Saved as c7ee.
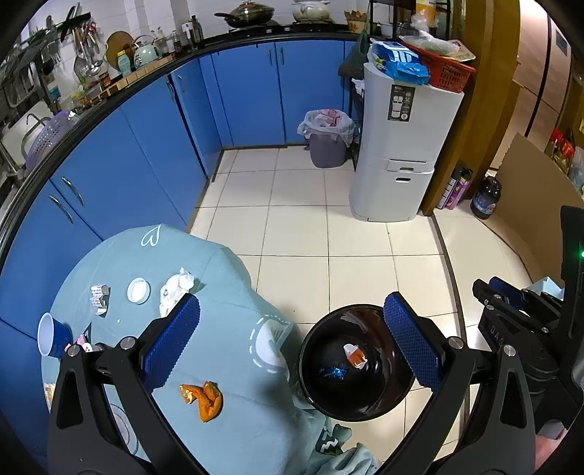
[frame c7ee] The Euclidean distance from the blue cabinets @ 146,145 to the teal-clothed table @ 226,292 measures 78.3 cm.
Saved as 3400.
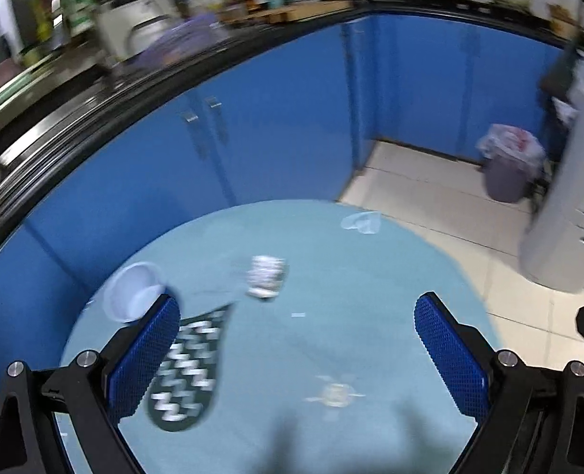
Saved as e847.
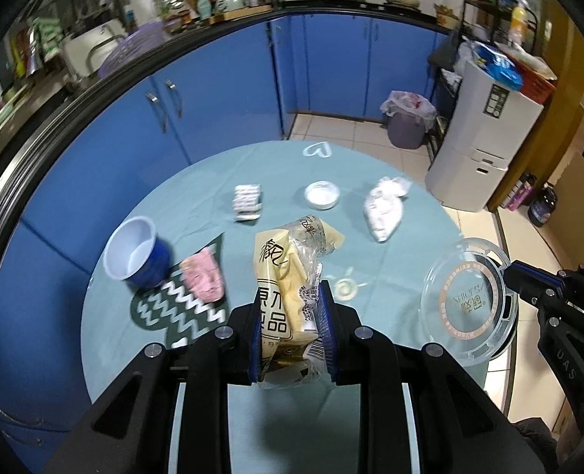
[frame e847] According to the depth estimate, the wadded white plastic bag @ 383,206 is 26.0 cm from the camera.
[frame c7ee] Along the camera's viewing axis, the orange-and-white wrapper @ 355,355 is 52.8 cm out.
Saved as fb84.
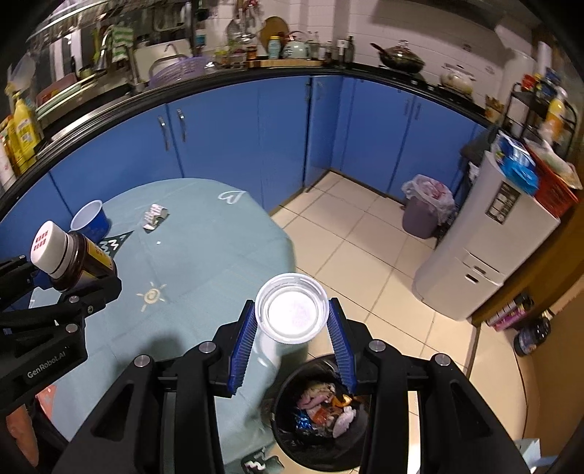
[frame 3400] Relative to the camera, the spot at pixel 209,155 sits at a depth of 58.0 cm.
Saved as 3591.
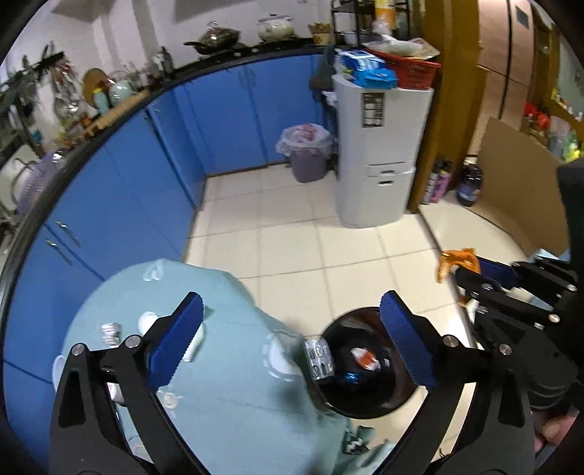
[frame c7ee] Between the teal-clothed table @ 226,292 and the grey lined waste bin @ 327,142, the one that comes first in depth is the teal-clothed table.
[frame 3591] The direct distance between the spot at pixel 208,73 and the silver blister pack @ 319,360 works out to 140.0 cm.
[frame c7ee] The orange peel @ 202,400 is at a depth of 17.8 cm.
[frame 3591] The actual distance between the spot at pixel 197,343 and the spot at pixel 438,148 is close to 115.2 cm.
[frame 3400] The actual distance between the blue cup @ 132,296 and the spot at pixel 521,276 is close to 122.1 cm.
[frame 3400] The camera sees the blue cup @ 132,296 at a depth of 34.5 cm.
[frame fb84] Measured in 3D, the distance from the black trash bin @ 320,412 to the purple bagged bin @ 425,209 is 108.7 cm.
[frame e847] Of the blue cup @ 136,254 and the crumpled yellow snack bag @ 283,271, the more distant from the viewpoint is the blue cup.
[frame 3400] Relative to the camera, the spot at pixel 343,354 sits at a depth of 27.4 cm.
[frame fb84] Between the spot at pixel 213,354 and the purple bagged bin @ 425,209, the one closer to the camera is the spot at pixel 213,354.
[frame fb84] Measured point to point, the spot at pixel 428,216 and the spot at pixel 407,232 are 19.0 cm apart.
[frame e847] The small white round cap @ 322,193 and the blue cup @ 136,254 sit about 26.5 cm from each other.
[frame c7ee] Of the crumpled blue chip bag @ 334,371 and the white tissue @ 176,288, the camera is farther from the crumpled blue chip bag.
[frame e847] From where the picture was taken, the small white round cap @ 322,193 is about 29.2 cm away.
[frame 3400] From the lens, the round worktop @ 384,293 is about 31.2 cm away.
